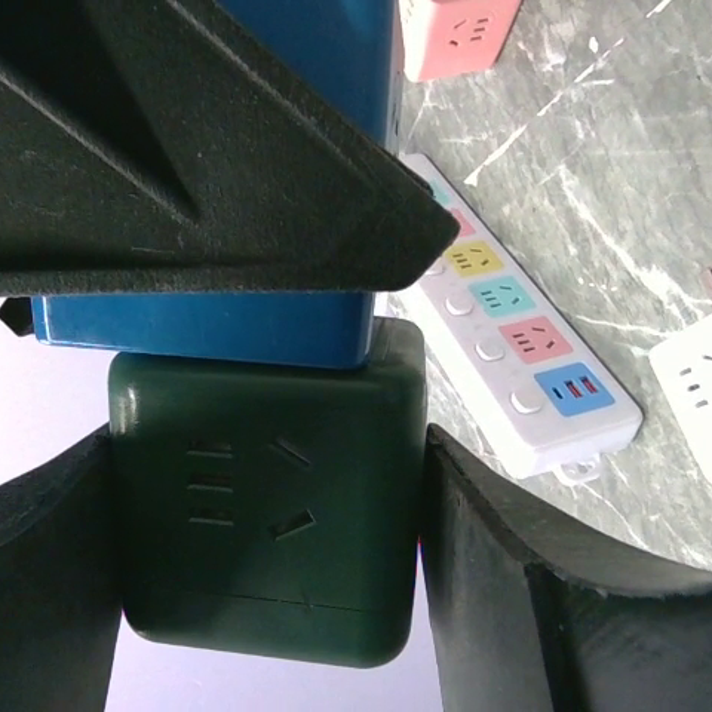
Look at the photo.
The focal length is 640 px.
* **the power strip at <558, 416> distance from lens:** 35.1 cm
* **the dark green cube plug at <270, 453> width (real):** 5.3 cm
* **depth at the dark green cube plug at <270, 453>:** 10.9 cm
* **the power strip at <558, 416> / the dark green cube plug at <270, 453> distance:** 28.1 cm
